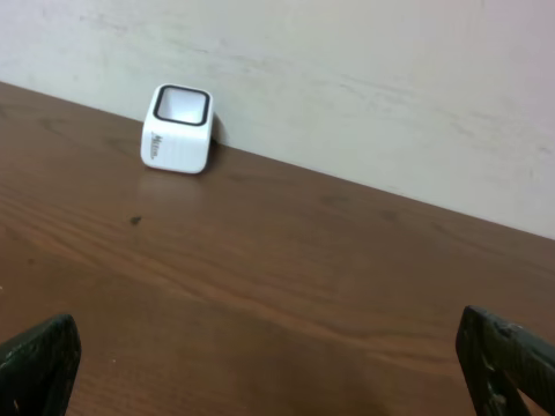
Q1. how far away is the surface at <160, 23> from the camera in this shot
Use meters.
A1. Approx. 0.558 meters

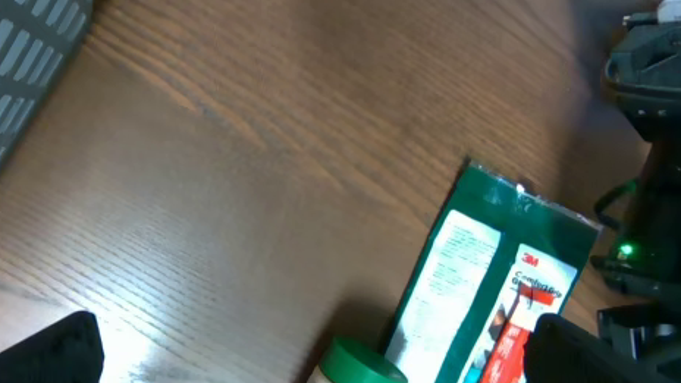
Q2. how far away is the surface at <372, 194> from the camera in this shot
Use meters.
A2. Approx. 0.405 meters

